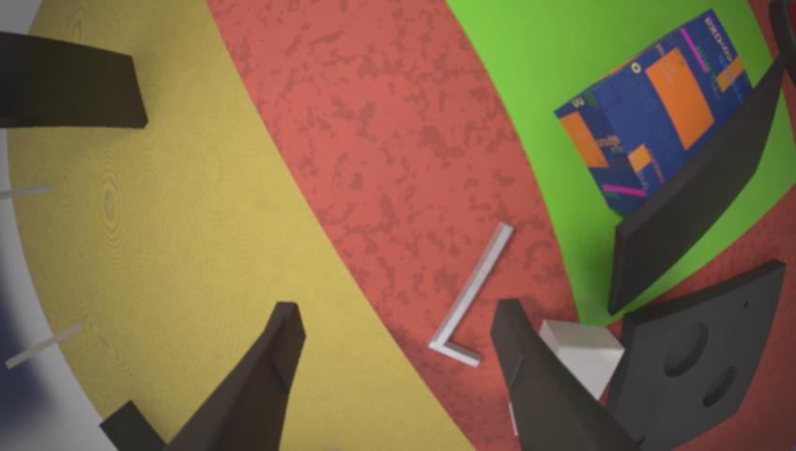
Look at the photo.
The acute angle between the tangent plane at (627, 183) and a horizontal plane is 90°.
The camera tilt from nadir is 14°.
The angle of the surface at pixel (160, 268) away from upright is 90°.
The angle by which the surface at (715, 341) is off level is 0°.
